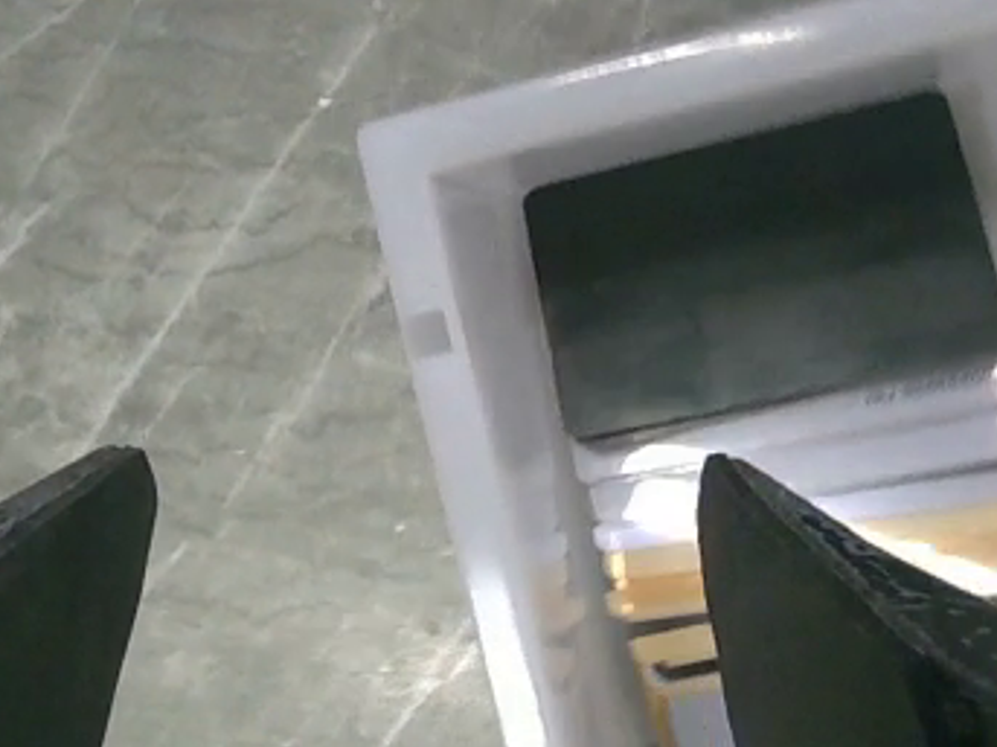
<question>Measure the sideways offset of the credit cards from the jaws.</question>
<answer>Right 0.057 m.</answer>
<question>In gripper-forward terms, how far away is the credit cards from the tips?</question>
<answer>About 0.077 m.</answer>
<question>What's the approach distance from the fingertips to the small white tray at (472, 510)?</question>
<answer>About 0.016 m.</answer>
